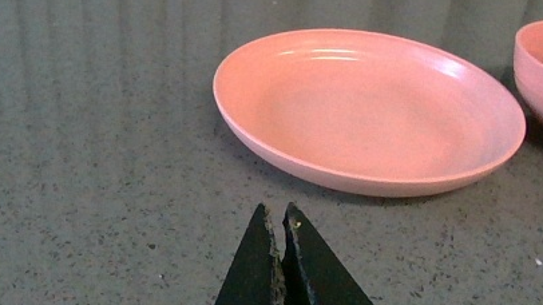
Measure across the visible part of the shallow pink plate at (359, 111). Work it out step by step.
True size ≈ 18.3 cm
Edges: (214, 87), (522, 139)
Size in pixels = √((522 − 214)² + (139 − 87)²) = 312 px
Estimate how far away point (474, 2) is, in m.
0.60
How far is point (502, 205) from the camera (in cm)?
29.2
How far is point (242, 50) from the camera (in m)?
0.40
